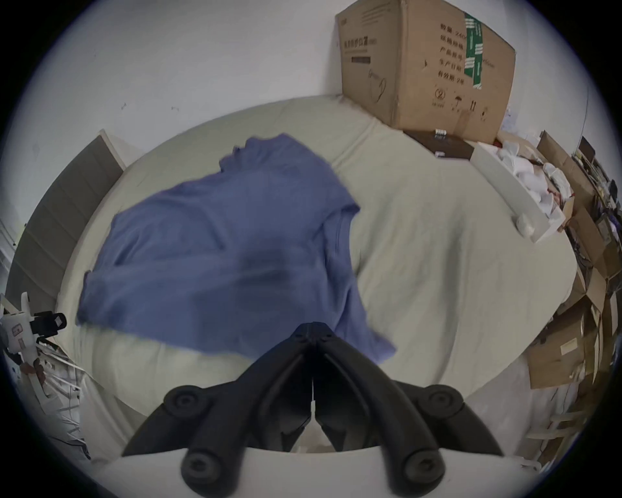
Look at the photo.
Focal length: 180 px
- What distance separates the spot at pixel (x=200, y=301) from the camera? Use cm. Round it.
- About 20cm.
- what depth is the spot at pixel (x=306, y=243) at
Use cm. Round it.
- About 22cm.
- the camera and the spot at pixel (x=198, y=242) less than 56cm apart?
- Yes.
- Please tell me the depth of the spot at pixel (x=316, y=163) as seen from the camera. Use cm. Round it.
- About 32cm.
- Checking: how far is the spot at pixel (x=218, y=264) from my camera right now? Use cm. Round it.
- About 22cm.
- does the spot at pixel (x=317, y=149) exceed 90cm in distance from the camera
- No.
